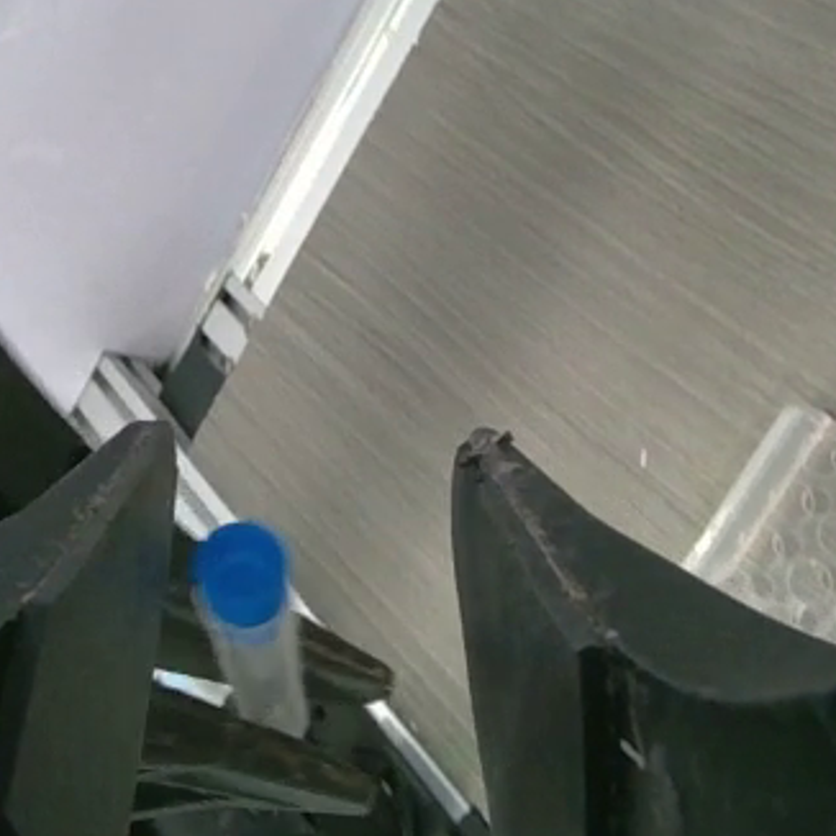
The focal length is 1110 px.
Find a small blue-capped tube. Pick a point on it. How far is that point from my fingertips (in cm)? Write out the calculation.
Where the fingertips would meet: at (304, 443), depth: about 14.9 cm
Small blue-capped tube: at (239, 565), depth: about 15.1 cm
Ahead = object depth - fingertip depth = 15.1 - 14.9 = 0.2 cm
Right of the fingertips: about -0.9 cm
Down from the fingertips: about 1.7 cm
Total distance = sqrt(ahead^2 + right^2 + down^2) = sqrt(0.2^2 + (-0.9)^2 + 1.7^2) = 1.9 cm
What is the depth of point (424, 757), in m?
0.501
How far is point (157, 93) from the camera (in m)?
0.599
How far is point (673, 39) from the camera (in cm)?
46.2
